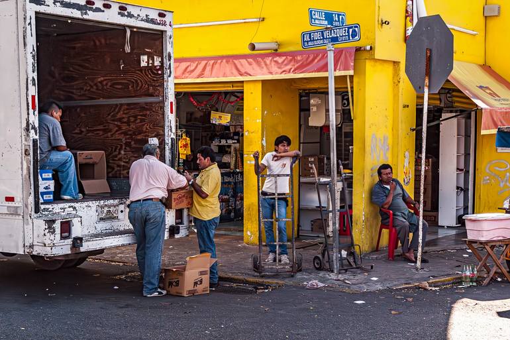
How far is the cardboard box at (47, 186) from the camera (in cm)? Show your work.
Endpoints: (39, 186), (54, 186)
Actual size ~ 16.1 cm
Size in the image = 54 - 39 = 15 px
Focal length ~ 1180 px
Depth = focal length * actual size / size in the image = 1180 * 16.1 / 15 = 1266.5 cm
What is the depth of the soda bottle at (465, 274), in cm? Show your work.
Endpoints: (465, 265), (466, 286)
Actual size ~ 26.4 cm
Size in the image = sqrt((466 - 465)**2 + (286 - 265)**2) = 21 px
Depth = focal length * actual size / size in the image = 1180 * 26.4 / 21 = 1483.4 cm
